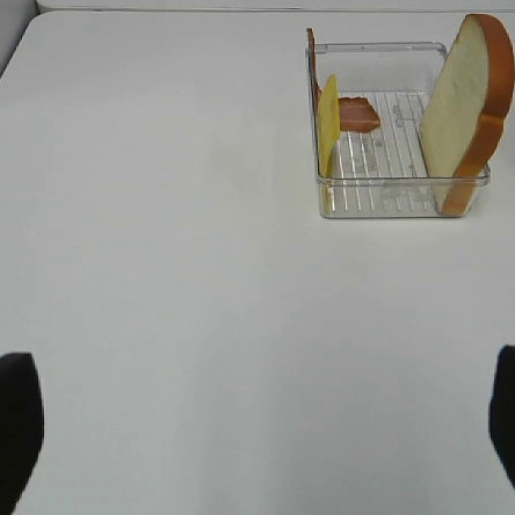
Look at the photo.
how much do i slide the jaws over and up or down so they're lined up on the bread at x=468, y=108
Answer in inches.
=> 6 inches right and 0 inches up.
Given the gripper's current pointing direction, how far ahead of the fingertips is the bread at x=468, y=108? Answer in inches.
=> Around 13 inches.
